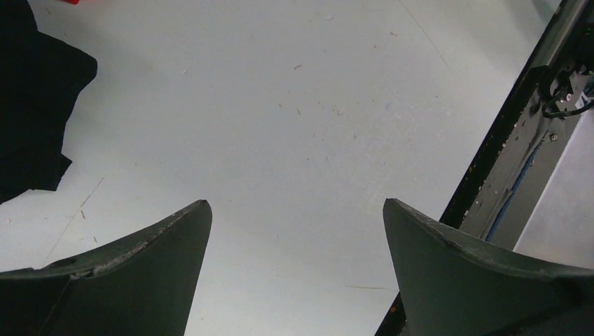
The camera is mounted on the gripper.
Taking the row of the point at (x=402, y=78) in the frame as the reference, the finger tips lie below it.
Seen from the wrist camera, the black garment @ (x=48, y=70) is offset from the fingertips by 5.4 in left.
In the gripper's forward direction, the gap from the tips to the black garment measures 2.6 in.
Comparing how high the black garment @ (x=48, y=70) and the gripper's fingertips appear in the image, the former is higher.
